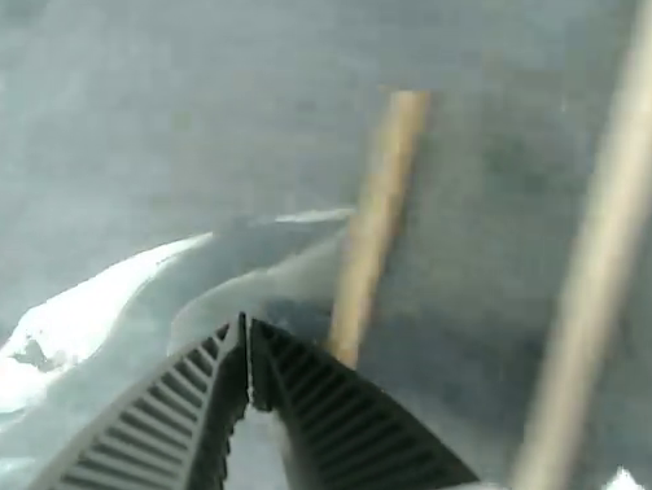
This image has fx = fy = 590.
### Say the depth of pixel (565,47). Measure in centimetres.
10.7 cm

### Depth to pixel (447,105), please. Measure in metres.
0.113 m

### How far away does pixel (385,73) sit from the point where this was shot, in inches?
4.5 in

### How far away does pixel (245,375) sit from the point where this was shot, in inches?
4.9 in

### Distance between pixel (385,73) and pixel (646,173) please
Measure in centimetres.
5.0 cm

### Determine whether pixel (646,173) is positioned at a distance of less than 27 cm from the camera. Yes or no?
yes

